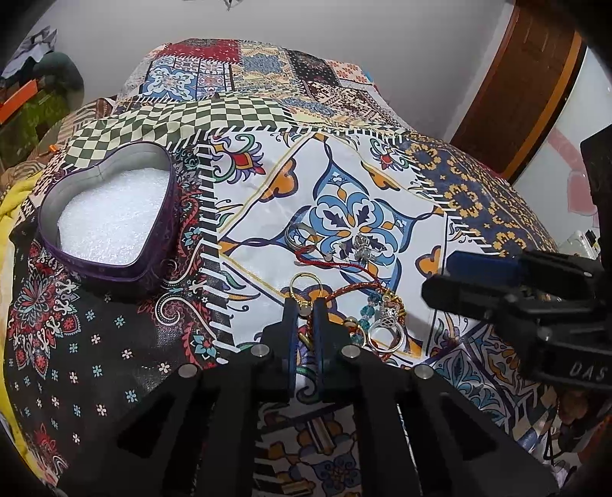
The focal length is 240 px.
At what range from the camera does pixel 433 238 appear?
0.170m

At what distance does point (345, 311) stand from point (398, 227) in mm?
87

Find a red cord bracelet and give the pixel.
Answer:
[337, 264]

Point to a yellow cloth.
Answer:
[12, 214]

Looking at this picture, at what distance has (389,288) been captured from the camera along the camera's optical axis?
14.5 cm

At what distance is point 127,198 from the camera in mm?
108

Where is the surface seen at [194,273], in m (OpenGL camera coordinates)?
(-0.063, -0.015, -0.120)

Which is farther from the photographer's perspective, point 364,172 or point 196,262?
point 364,172

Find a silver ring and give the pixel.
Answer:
(300, 235)

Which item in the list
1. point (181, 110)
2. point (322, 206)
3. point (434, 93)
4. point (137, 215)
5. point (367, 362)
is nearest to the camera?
point (367, 362)

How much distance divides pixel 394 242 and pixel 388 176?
0.070 metres

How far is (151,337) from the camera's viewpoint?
0.092m

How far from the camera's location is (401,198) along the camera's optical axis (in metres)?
0.193

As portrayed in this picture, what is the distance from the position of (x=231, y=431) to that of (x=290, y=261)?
10.4cm

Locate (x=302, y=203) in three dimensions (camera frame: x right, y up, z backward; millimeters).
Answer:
(-3, 30, -163)

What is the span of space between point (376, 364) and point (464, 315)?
0.188 ft

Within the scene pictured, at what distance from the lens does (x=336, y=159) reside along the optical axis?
183 millimetres

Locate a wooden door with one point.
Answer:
(536,77)

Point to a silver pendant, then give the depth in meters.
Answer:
(363, 251), 0.159 meters

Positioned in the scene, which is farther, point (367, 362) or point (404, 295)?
point (404, 295)

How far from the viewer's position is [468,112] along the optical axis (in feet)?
4.772

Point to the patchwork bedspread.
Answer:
[115, 344]

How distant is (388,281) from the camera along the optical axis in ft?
0.486
